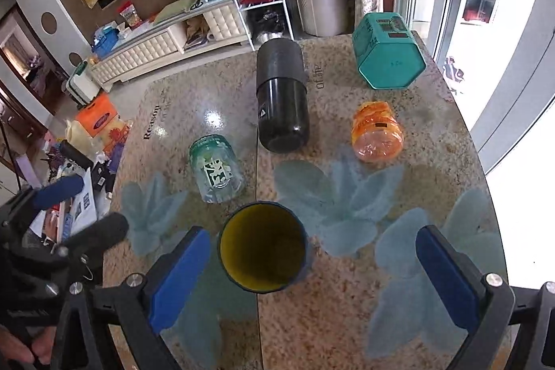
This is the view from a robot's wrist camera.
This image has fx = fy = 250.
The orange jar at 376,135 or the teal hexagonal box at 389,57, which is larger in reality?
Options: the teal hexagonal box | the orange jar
the teal hexagonal box
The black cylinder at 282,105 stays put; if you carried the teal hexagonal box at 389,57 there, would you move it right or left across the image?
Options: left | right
left
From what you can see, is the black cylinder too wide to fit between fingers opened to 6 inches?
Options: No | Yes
No
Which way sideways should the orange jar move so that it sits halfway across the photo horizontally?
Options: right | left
left
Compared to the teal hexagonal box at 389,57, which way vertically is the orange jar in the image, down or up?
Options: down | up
down
